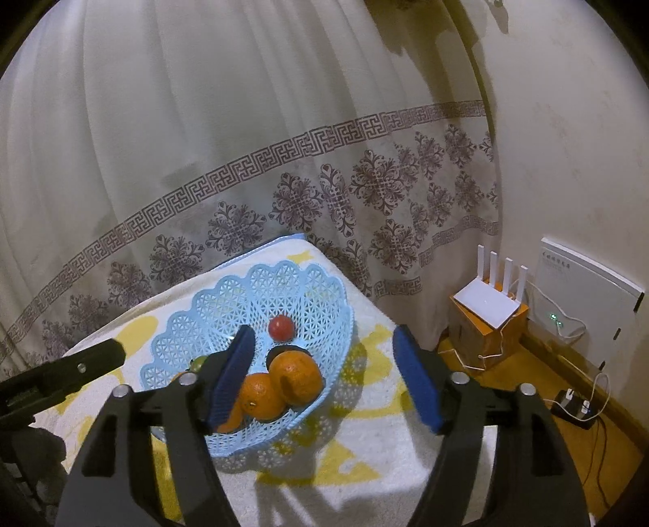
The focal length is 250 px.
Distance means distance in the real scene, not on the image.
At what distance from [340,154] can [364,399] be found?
435mm

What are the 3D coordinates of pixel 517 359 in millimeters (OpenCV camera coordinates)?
(768, 369, 700)

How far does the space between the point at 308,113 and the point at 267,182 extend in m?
0.17

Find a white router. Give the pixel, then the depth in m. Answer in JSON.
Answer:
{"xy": [488, 299], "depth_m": 0.725}

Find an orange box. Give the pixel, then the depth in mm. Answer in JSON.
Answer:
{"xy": [487, 337], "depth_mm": 644}

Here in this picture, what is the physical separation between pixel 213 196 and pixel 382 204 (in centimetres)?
36.5

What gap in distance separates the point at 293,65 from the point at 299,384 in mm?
488

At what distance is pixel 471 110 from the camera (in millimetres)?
525

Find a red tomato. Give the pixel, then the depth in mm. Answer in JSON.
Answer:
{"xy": [280, 327], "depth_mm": 232}

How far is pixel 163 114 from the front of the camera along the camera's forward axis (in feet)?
1.19

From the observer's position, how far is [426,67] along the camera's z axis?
50.0 cm

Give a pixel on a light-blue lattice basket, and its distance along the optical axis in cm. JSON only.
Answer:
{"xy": [227, 299], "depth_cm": 28.4}

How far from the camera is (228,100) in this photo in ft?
1.33

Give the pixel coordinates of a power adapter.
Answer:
(576, 407)

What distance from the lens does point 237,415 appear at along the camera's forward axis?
159 mm

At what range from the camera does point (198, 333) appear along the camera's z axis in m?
0.26

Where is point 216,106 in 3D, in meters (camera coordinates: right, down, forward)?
(-0.216, -0.327, 0.401)

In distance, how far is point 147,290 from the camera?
1.628ft

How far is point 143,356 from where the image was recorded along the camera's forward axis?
29.4cm

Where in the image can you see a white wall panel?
(584, 291)

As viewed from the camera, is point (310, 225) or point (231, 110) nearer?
point (231, 110)

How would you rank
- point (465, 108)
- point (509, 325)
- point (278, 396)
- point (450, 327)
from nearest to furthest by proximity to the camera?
point (278, 396), point (465, 108), point (509, 325), point (450, 327)

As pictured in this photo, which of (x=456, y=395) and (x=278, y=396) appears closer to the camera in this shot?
(x=456, y=395)
